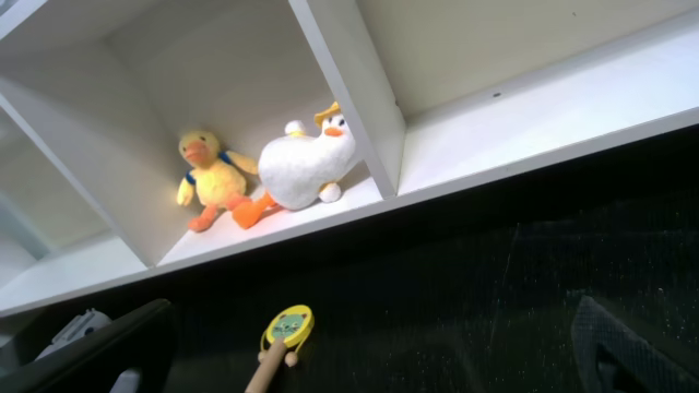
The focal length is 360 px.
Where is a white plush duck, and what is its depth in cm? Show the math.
Pixel: (304, 164)
Opposite edges: (276, 139), (306, 206)
Apparent size = √((306 − 276)² + (206 − 139)²) = 73 px
Actual size ≈ 7.4 cm
Distance = focal length × actual size / apparent size = 360 × 7.4 / 73 = 36.5 cm
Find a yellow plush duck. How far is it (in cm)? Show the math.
Pixel: (214, 176)
Opposite edges: (182, 180), (244, 182)
Apparent size = √((244 − 182)² + (182 − 180)²) = 62 px
Actual size ≈ 8.4 cm
Distance = focal length × actual size / apparent size = 360 × 8.4 / 62 = 48.8 cm
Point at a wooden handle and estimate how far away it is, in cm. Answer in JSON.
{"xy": [268, 367], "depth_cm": 31.4}
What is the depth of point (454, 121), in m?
0.39
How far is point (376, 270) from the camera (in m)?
0.38
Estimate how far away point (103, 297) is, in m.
0.68
